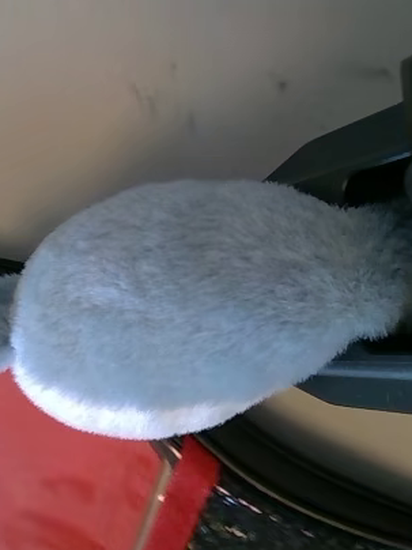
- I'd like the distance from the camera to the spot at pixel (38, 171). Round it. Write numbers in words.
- Seventeen centimetres
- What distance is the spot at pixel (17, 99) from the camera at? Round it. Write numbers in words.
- Seventeen centimetres
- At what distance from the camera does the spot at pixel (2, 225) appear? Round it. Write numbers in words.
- Seventeen centimetres
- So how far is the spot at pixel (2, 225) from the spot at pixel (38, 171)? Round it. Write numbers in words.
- Two centimetres
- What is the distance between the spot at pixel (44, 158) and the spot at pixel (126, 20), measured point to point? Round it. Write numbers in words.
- Five centimetres
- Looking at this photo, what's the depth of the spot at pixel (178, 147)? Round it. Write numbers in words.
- Sixteen centimetres
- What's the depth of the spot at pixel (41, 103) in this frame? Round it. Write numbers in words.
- Seventeen centimetres
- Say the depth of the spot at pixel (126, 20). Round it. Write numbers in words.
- Sixteen centimetres
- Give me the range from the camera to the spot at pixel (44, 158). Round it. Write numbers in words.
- Seventeen centimetres
